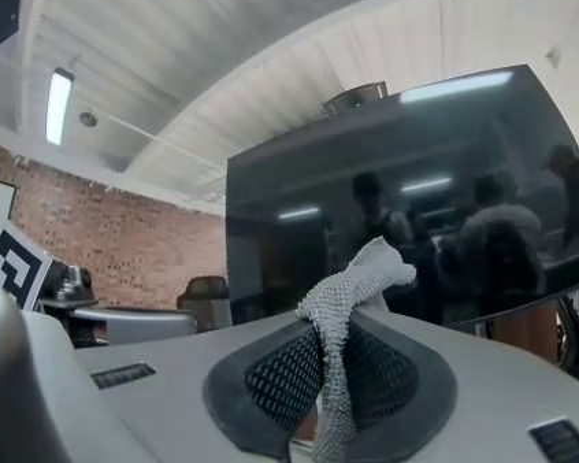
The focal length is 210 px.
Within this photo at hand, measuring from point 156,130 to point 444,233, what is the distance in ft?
11.043

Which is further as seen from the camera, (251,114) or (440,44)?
(251,114)

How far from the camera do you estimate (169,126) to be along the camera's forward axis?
242.2 cm

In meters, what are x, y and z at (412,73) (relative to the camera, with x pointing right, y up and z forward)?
(1.335, 1.793, 1.629)

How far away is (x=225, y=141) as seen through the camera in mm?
2885

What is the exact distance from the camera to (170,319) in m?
0.200

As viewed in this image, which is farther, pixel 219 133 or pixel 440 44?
pixel 219 133

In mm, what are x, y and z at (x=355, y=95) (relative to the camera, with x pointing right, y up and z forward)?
(245, 545, 682)

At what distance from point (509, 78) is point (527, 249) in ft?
1.953

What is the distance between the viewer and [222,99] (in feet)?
7.044

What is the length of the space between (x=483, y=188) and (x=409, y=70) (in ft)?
7.222

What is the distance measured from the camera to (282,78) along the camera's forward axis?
1914mm

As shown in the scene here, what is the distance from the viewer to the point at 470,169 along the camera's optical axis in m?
0.429

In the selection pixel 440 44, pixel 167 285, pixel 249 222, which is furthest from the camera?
pixel 167 285

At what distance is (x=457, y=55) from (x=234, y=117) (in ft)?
9.281

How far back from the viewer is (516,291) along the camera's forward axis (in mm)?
350

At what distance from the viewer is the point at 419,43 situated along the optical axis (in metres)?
1.261
